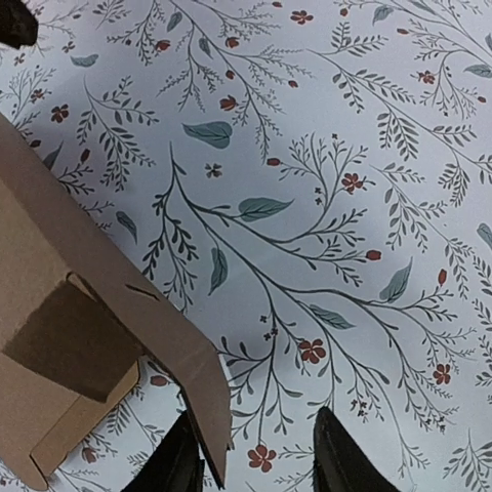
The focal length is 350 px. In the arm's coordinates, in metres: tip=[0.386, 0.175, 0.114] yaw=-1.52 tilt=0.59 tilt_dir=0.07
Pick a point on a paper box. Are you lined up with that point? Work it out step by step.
Paper box: pixel (41, 317)
Spot straight below the gripper: (257, 362)
Gap right in the picture ≈ -0.051 m
Gap up in the picture ≈ 0.033 m
Picture right, in the arm's axes = (cos(yaw), sin(yaw)) = (cos(-1.52), sin(-1.52)) = (0.051, -0.999)
Picture up, in the arm's axes = (-sin(yaw), cos(yaw)) = (0.999, 0.051)
Move = gap right × picture right + gap up × picture up = -0.051 × (0.051, -0.999) + 0.033 × (0.999, 0.051) = (0.030, 0.053) m
New position = tip + move = (0.386, 0.175) + (0.030, 0.053) = (0.416, 0.228) m
Length of the move = √(0.030² + 0.053²) = 0.061 m
Lined up (within 0.02 m)? 0.061 ≥ 0.02, so no
